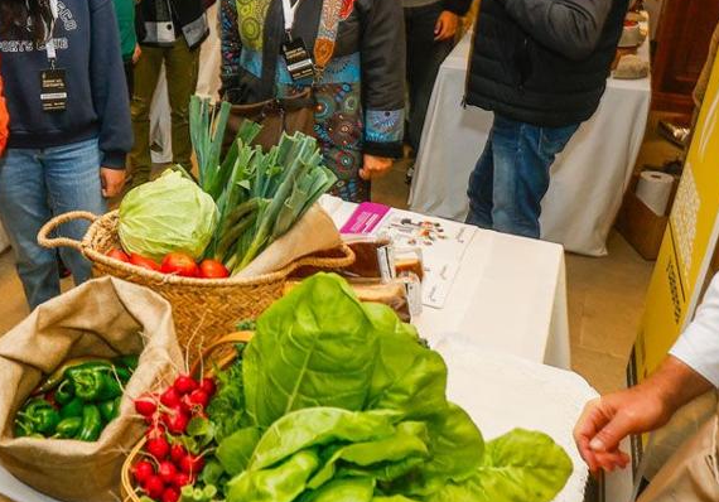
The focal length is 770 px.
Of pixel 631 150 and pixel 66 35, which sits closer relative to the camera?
pixel 66 35

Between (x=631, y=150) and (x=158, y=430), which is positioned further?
(x=631, y=150)

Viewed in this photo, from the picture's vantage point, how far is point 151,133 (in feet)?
13.3

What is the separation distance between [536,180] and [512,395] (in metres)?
1.56

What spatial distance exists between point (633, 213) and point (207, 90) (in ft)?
7.95

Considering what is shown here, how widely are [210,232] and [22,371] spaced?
0.43 m

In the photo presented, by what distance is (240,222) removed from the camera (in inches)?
56.8

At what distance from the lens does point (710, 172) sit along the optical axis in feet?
6.73

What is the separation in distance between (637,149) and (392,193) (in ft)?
4.03

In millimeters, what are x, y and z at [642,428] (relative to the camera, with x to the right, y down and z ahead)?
(419, 264, 1251)

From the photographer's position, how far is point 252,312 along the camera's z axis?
52.1 inches

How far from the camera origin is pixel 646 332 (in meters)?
2.63

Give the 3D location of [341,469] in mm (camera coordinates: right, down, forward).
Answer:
(-21, 214, 779)

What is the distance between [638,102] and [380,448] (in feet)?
9.70

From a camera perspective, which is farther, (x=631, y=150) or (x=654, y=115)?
(x=654, y=115)

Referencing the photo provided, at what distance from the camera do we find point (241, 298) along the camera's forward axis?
1279mm

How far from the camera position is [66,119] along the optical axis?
2.05 meters

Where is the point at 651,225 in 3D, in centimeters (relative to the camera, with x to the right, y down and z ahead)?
(133, -13, 378)

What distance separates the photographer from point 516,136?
9.15 ft

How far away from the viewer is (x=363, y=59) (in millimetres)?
2359

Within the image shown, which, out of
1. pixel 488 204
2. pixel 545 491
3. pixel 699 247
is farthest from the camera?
pixel 488 204

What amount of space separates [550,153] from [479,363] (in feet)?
4.85

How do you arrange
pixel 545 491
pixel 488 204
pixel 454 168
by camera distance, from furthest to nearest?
pixel 454 168, pixel 488 204, pixel 545 491
